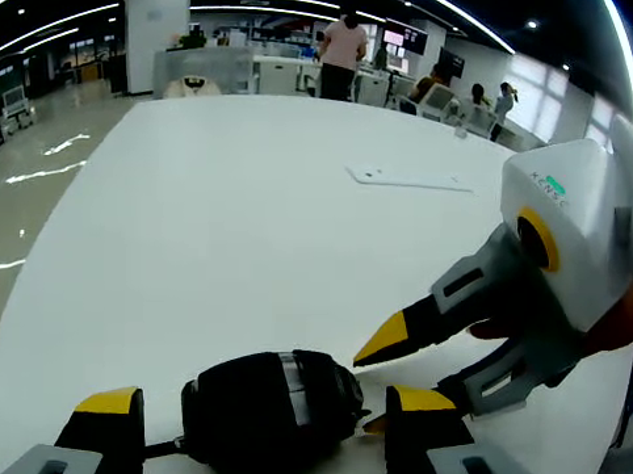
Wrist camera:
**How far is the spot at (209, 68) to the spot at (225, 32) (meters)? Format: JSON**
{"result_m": 4.495}

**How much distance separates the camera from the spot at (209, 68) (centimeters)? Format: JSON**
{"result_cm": 119.2}

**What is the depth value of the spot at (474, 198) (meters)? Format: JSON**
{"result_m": 0.503}

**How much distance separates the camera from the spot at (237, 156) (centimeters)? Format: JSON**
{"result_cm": 41.6}

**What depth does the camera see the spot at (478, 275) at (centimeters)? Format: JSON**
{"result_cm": 14.8}

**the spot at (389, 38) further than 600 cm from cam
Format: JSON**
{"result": false}

